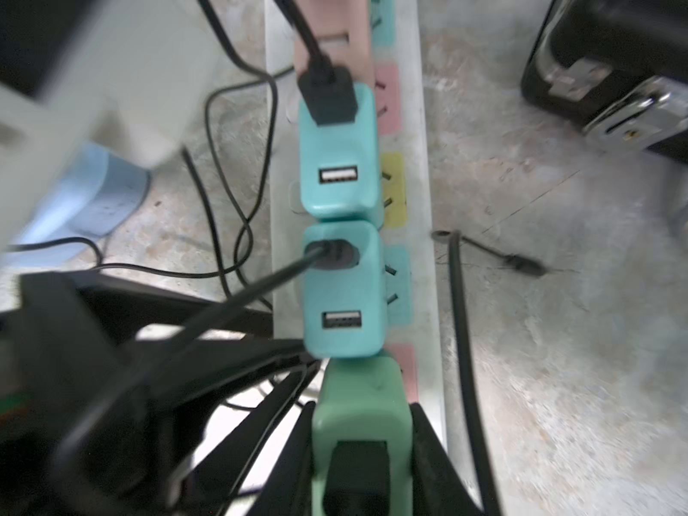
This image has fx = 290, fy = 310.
Relative to the end effector, the white power strip at pixel (414,138) falls on the right.
Looking down the gripper's axis, the fingertips are behind the white power strip at pixel (414,138) by 3.3 in.
For pointing at the white power strip at pixel (414,138), the required shift in the wrist image is up.
Depth-wise, along the approach, the teal charger at pixel (342,285) lies in front of the fingers by 0.6 in.
Relative to where the gripper currently aims, the teal charger at pixel (342,285) lies 0.2 in left and 1.5 in up.
